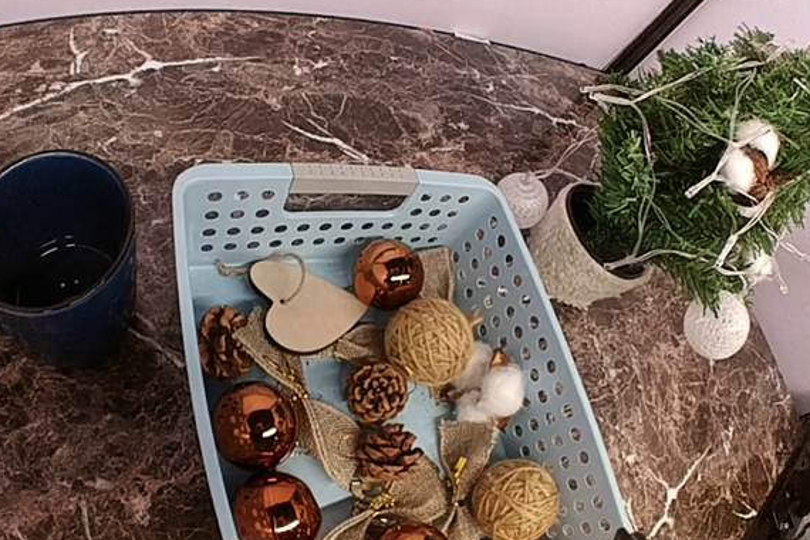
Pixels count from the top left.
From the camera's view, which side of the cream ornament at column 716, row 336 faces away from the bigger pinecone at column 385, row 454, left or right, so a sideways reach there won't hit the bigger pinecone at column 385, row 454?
right

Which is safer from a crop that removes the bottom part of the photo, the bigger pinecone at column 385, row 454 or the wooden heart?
the wooden heart

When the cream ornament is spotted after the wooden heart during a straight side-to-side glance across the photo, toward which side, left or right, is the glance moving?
right

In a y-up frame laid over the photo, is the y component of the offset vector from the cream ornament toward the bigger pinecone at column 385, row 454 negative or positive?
negative

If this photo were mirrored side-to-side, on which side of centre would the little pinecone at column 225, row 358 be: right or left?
right

